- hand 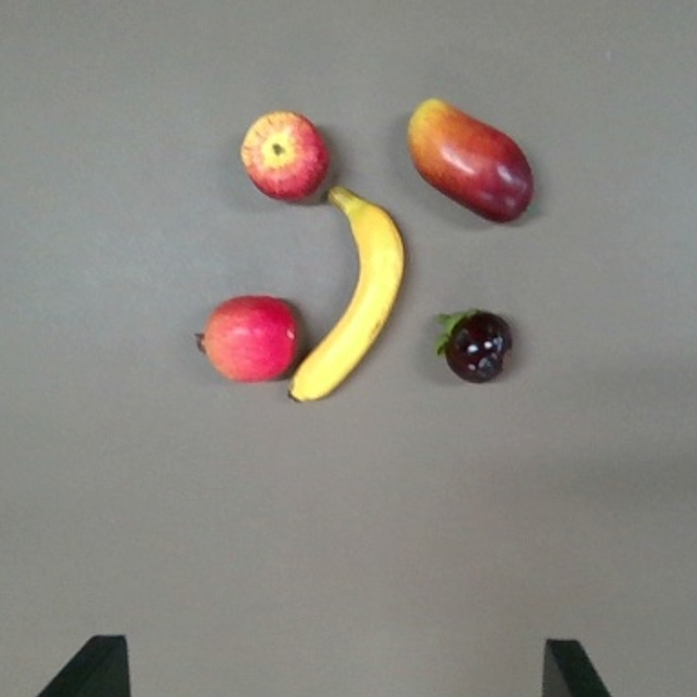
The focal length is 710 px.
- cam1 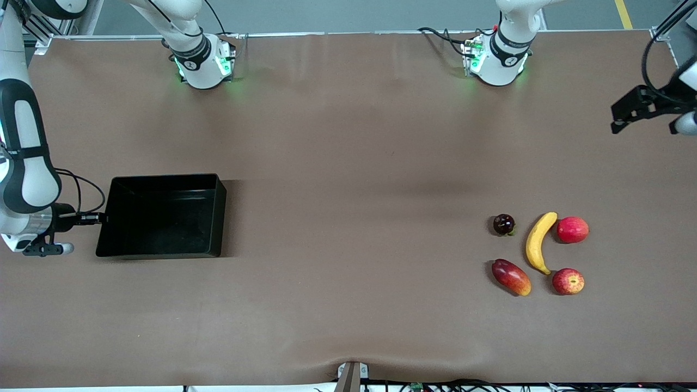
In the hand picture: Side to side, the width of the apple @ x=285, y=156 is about 7.1 cm.
